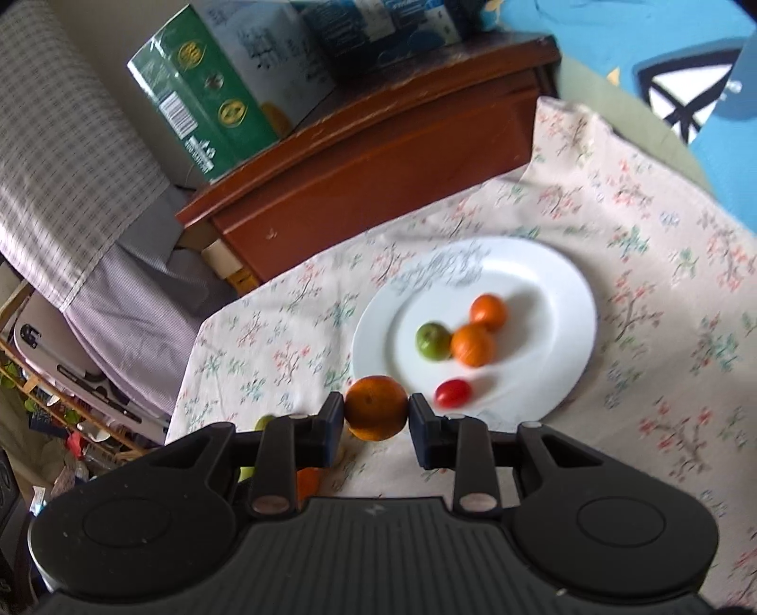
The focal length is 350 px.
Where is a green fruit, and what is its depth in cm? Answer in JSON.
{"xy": [433, 341], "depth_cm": 25.4}
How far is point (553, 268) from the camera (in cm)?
26.4
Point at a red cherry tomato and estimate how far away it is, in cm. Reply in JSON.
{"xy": [453, 394], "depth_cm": 23.1}
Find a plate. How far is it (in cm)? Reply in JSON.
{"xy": [558, 284], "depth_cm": 25.4}
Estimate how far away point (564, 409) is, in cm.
20.0
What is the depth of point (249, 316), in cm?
46.3
